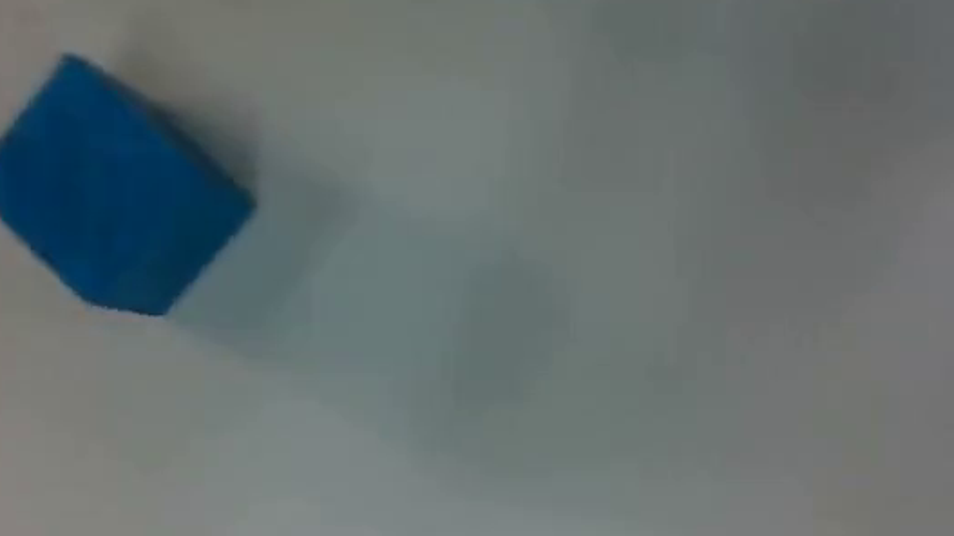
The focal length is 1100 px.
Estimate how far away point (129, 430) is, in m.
0.351
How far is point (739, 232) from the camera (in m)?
0.315
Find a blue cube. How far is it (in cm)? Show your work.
Position in the image: (109, 187)
Edge pixels: (20, 114), (200, 274)
Apparent span = √((200 - 20)² + (274 - 114)²) = 241 px
Real span ≈ 6.7 cm
Distance from the camera = focal length · real span / apparent span = 1100 · 6.7 / 241 = 30.6 cm
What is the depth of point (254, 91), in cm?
34.3
